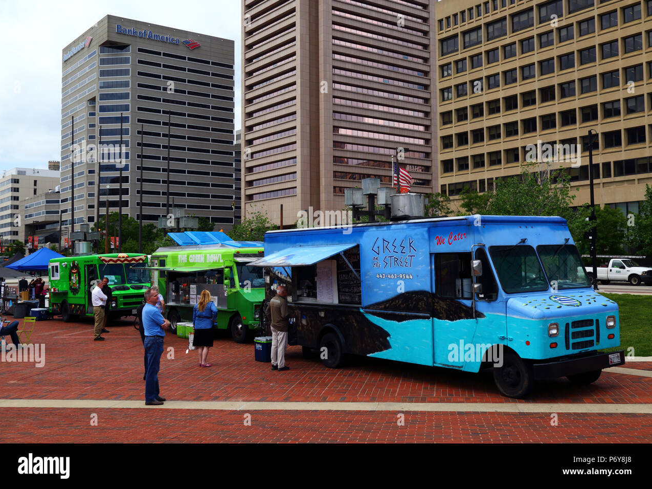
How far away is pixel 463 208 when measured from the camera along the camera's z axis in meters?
64.0

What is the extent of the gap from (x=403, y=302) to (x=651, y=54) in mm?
56471

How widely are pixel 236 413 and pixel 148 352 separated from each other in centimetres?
181

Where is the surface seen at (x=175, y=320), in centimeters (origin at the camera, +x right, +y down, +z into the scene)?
(-496, 250, 1918)

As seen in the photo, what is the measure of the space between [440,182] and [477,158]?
6.41m

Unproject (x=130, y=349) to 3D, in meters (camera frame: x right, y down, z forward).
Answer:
(-5.26, 2.81, 15.68)

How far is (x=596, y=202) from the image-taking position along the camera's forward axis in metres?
59.7

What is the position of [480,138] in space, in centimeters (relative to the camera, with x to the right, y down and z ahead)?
(1891, -1295, 7129)

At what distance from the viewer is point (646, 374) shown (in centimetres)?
1050

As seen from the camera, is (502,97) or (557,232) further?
(502,97)

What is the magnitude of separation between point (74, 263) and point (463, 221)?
18.5 meters

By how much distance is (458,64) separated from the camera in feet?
243

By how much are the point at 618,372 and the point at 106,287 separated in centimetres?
1468

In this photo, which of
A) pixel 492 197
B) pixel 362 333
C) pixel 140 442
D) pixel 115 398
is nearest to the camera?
pixel 140 442

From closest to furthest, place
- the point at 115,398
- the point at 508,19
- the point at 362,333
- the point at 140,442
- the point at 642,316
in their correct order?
1. the point at 140,442
2. the point at 115,398
3. the point at 362,333
4. the point at 642,316
5. the point at 508,19

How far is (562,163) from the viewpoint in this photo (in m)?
62.0

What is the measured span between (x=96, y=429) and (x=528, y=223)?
23.9 feet

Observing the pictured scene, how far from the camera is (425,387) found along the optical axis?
10012 mm

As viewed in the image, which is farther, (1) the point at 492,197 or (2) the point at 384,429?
(1) the point at 492,197

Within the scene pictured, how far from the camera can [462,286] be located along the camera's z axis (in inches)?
375

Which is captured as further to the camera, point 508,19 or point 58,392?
point 508,19

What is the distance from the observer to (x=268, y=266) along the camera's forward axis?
39.0 ft

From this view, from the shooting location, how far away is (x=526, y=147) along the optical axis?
65.3 meters
